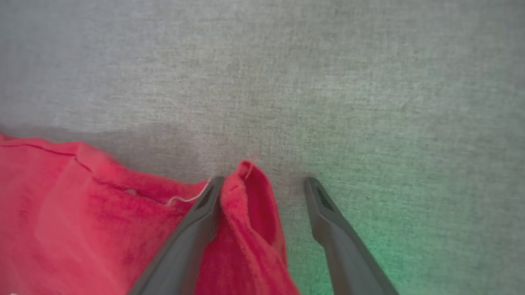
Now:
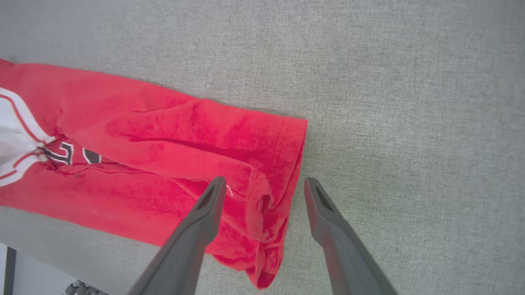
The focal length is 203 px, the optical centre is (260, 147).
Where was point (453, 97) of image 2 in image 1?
out of view
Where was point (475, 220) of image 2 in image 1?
out of view
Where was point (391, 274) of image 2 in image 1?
out of view
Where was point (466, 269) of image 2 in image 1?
out of view
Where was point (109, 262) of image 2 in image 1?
out of view
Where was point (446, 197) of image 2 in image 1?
out of view
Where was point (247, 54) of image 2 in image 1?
hidden
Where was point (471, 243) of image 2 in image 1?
out of view
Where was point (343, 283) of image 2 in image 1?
on the gripper
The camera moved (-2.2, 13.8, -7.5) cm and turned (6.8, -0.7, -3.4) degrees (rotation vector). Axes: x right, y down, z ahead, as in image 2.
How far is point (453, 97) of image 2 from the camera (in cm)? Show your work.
In image 1: out of view, so can't triangulate
Estimated depth ≈ 13.9 cm
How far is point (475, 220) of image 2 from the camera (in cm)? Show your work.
In image 1: out of view, so can't triangulate
Estimated depth ≈ 13.2 cm
